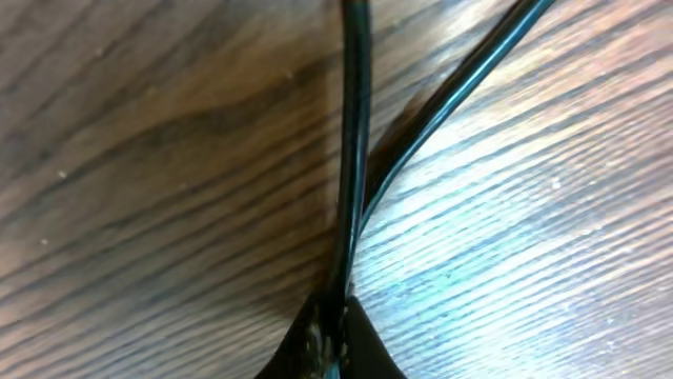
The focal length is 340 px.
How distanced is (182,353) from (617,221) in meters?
0.128

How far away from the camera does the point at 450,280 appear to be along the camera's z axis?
0.096 meters

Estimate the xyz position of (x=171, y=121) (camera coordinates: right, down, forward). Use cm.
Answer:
(-3.6, -1.5, 7.4)

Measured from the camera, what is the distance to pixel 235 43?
0.224 ft

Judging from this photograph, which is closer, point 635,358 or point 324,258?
point 324,258

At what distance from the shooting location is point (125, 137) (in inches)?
2.93

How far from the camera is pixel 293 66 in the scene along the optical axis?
71 millimetres

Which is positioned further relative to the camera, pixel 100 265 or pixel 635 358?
pixel 635 358

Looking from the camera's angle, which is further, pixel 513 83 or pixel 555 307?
pixel 555 307

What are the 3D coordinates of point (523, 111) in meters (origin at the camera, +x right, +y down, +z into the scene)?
(0.042, -0.018, 0.077)

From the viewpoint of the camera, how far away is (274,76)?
71 mm

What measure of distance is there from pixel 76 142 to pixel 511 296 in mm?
119

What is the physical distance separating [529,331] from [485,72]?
0.268 ft

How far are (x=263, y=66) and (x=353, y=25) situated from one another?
20 millimetres

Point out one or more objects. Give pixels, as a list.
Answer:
- cable (352, 125)

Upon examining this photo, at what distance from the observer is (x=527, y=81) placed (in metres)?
0.075

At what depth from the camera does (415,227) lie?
0.088 m

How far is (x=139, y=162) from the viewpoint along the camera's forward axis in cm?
7.7
